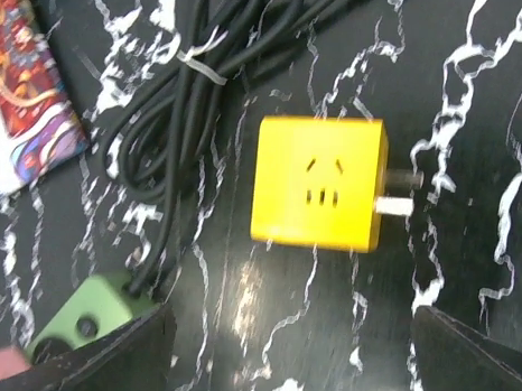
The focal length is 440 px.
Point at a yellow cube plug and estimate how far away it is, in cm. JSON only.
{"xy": [319, 184], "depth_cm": 20.6}
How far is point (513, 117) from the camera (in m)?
0.24
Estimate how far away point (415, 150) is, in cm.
25.1
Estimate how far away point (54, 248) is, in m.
0.32
